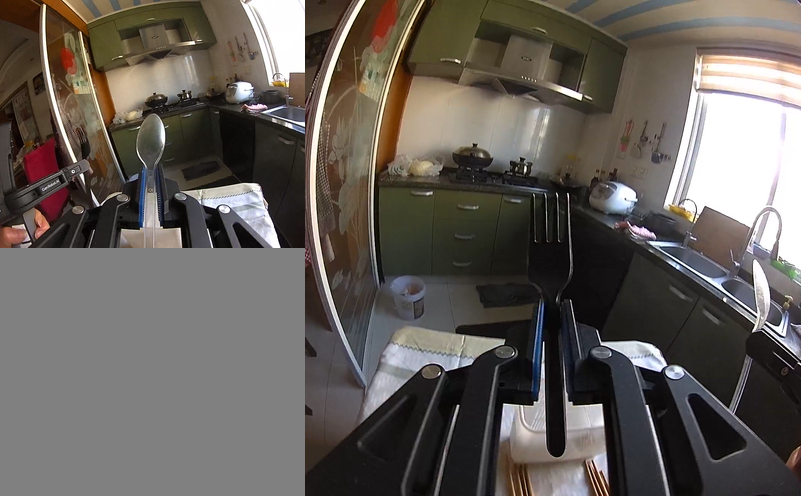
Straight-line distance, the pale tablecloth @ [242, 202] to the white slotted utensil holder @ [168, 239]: 0.28 meters.
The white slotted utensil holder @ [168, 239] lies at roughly 0.21 meters from the camera.
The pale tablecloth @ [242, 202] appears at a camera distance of 0.33 meters.
